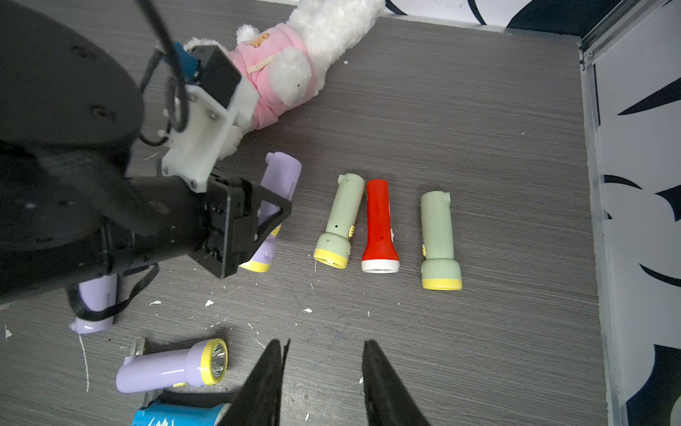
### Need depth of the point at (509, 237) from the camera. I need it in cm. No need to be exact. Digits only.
33

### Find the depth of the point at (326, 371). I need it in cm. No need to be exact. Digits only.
30

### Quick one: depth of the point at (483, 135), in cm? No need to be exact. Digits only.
37

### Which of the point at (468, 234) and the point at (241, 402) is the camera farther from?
point at (468, 234)

